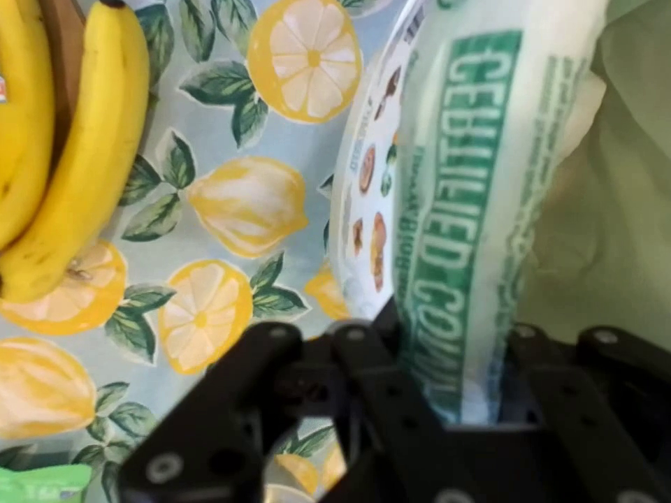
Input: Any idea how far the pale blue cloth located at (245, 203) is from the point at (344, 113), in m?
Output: 0.091 m
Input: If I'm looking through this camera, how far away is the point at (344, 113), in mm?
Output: 348 mm
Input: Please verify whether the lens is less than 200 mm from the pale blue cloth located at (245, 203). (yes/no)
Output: no
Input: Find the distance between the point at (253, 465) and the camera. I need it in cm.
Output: 8.7 cm
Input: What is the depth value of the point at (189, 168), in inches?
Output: 12.9 in
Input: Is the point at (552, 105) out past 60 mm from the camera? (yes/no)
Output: yes
